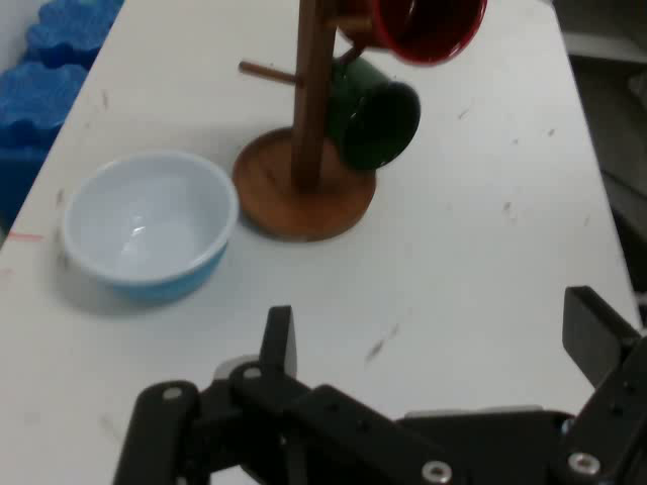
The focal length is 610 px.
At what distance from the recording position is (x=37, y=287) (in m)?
0.54

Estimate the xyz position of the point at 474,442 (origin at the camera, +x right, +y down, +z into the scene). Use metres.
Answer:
(0.026, 0.035, 0.108)

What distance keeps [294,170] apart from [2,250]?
276 millimetres

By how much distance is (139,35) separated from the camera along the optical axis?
2.532ft

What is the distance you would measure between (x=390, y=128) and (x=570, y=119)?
0.939ft

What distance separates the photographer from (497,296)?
0.56 m

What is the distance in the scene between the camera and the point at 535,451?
10.4cm

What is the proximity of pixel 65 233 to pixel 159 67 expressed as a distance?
31.7cm

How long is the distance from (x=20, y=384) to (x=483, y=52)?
0.66m

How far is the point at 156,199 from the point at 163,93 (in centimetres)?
19.5

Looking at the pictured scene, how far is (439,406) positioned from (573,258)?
214 mm

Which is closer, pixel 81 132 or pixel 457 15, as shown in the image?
pixel 457 15

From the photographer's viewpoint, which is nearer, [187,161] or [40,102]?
[187,161]

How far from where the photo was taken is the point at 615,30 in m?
1.43

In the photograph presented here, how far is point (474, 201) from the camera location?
63.4 centimetres

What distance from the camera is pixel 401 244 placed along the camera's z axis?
0.59 meters

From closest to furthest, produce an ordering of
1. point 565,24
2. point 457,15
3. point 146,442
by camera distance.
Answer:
point 146,442, point 457,15, point 565,24

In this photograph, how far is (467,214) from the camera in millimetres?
622

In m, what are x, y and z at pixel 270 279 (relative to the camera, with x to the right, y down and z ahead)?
(-0.049, 0.035, 0.558)

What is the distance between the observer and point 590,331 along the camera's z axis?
6.28 inches

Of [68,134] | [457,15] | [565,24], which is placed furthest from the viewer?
[565,24]

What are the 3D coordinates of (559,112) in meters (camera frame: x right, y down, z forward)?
(0.279, -0.153, 0.731)

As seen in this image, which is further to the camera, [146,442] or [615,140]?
[615,140]
